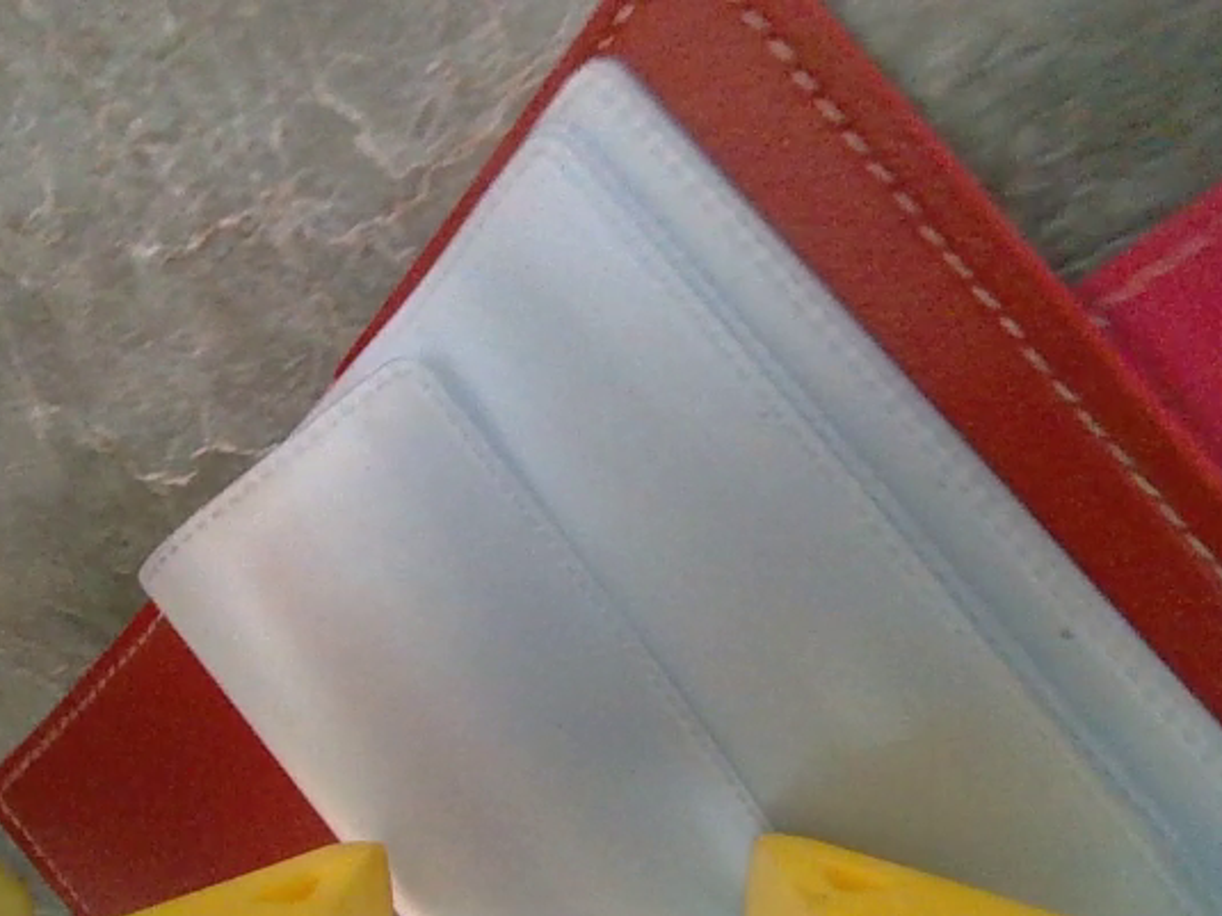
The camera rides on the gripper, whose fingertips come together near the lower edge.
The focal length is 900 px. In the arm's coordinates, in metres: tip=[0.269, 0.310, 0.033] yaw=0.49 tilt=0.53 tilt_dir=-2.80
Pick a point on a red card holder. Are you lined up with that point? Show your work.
Red card holder: pixel (145, 793)
Where the gripper would land: (587, 849)
Gap right in the picture ~ -0.075 m
Gap up in the picture ~ -0.020 m (as if seen from straight overhead; perspective puts the point's pixel above the landing spot)
Picture right, in the arm's axes = (cos(yaw), sin(yaw)) = (cos(0.49), sin(0.49)) = (0.882, 0.471)
Picture up, in the arm's axes = (-sin(yaw), cos(yaw)) = (-0.471, 0.882)
Move = gap right * picture right + gap up * picture up = -0.075 * (0.882, 0.471) + (-0.020) * (-0.471, 0.882) = (-0.057, -0.053) m
New position = tip + move = (0.269, 0.310) + (-0.057, -0.053) = (0.212, 0.257) m
Distance to move = sqrt((-0.057)**2 + (-0.053)**2) = 0.078 m
Lined up (within 0.02 m)? 0.078 >= 0.02, so no
